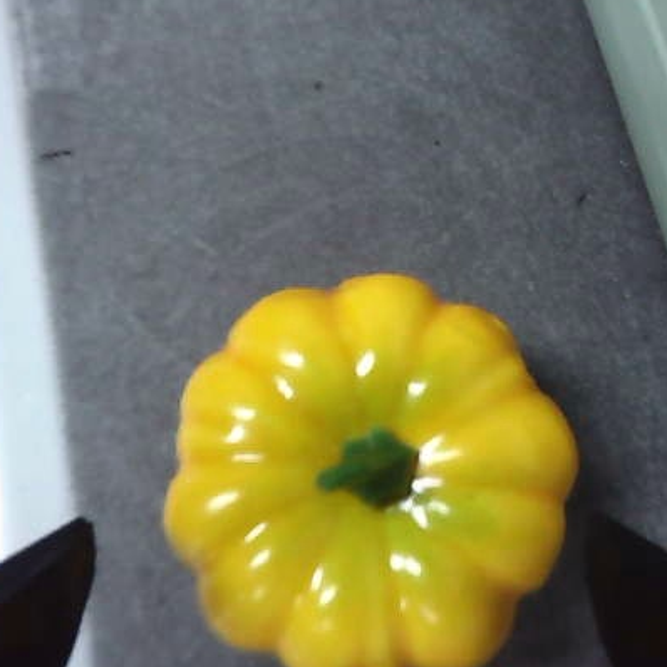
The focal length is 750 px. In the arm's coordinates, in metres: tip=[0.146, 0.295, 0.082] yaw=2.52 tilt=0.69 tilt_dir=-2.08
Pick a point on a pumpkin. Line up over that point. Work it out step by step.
Pumpkin: pixel (374, 481)
Spot straight below the gripper: (346, 542)
Error right in the image ≈ 0.005 m
Error up in the image ≈ 0.010 m
Image right, in the arm's axes = (cos(yaw), sin(yaw)) = (cos(2.52), sin(2.52)) = (-0.813, 0.582)
Image up, in the arm's axes = (-sin(yaw), cos(yaw)) = (-0.582, -0.813)
Move = error right × image right + error up × image up = 0.005 × (-0.813, 0.582) + 0.010 × (-0.582, -0.813) = (-0.010, -0.005) m
New position = tip + move = (0.146, 0.295) + (-0.010, -0.005) = (0.136, 0.290) m
Length of the move = √((-0.010)² + (-0.005)²) = 0.011 m
Lined up to begin with (within 0.02 m)? 0.011 < 0.02, so yes
